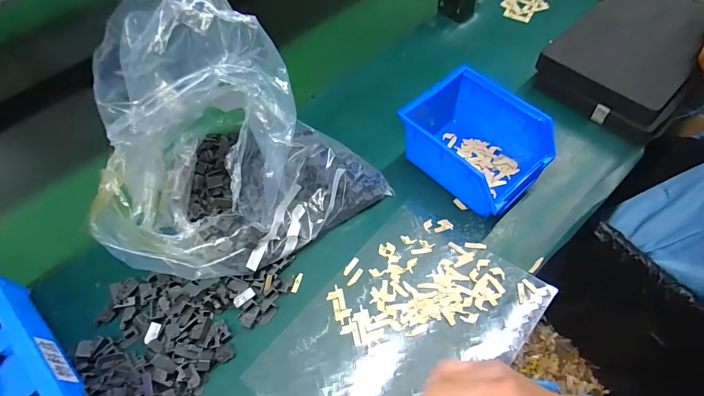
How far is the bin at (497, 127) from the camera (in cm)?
40.2
